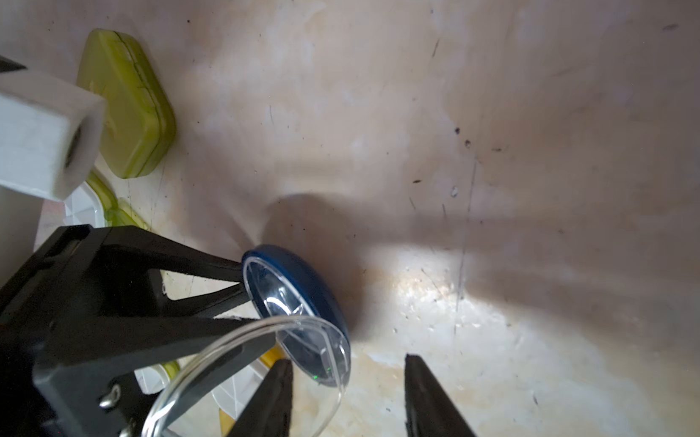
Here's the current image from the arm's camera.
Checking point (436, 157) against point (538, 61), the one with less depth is point (538, 61).
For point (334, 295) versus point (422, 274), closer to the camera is point (422, 274).
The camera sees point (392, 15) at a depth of 10.4 cm.
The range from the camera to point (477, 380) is 12.4 cm.
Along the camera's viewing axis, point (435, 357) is 13.2 cm out.
